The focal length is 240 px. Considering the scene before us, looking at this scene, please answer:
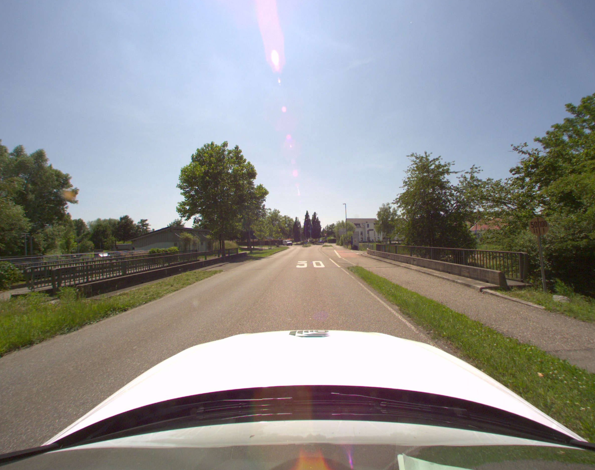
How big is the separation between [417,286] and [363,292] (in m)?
2.25

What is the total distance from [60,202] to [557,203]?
5014cm

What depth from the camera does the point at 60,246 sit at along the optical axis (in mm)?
34984

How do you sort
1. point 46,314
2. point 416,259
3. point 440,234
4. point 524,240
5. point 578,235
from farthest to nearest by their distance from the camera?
point 440,234 → point 416,259 → point 524,240 → point 578,235 → point 46,314

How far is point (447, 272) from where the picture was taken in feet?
30.7

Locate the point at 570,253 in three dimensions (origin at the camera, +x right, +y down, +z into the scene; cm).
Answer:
(797, 54, 676)

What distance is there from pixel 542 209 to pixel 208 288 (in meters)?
13.5

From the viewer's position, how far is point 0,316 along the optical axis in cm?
496

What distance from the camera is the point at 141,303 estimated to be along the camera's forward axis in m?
6.69

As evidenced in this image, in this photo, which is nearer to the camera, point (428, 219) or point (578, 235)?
point (578, 235)

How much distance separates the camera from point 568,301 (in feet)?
18.0

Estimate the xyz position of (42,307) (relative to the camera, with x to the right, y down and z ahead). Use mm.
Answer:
(-6218, 1768, 6112)

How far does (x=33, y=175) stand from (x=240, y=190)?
28.1 metres

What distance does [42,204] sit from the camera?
36.6m

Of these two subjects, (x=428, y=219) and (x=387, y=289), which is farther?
(x=428, y=219)

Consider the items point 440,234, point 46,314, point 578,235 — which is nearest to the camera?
point 46,314

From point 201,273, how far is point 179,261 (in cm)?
345

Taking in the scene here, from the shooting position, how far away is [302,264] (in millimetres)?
14791

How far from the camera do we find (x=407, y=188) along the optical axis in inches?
842

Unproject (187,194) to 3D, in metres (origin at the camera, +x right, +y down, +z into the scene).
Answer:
(-12.77, -4.66, 28.80)

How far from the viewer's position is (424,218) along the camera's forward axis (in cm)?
1908

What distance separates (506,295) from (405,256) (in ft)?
24.6

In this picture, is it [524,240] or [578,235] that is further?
[524,240]
